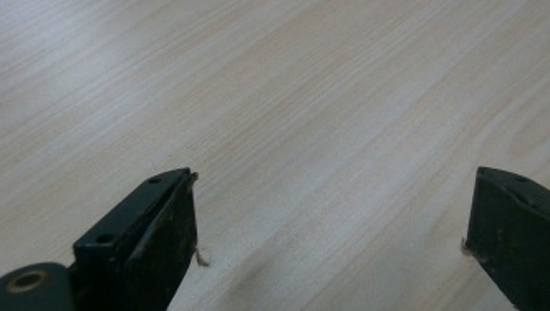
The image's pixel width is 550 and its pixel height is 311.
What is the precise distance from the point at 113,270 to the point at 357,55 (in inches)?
5.71

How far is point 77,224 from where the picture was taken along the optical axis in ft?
0.47

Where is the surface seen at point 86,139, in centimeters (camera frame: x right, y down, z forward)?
(-8.3, -0.7, 16.6)

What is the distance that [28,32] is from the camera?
0.703ft

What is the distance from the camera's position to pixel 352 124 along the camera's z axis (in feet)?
0.50

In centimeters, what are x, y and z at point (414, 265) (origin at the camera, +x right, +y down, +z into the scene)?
(4.8, 3.7, 11.8)

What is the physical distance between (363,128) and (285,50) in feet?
0.20

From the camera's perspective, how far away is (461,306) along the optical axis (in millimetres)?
109

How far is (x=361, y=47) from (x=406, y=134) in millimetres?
55

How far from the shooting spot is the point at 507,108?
145mm

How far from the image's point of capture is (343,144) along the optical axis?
0.482 ft

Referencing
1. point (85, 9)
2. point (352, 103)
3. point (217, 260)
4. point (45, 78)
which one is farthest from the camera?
point (85, 9)

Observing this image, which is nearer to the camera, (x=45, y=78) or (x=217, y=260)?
(x=217, y=260)

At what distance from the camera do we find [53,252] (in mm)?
139

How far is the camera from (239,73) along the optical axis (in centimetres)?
17.6

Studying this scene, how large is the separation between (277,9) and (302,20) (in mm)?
17

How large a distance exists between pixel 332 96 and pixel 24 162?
13.7 centimetres

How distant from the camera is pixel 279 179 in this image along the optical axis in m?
0.14

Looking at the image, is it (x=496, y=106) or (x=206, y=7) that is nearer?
(x=496, y=106)

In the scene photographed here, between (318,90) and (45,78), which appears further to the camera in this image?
(45,78)

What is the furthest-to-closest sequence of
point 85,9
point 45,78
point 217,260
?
1. point 85,9
2. point 45,78
3. point 217,260

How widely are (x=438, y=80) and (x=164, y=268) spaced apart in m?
0.14

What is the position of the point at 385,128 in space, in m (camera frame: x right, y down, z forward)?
(0.047, -0.011, 0.148)
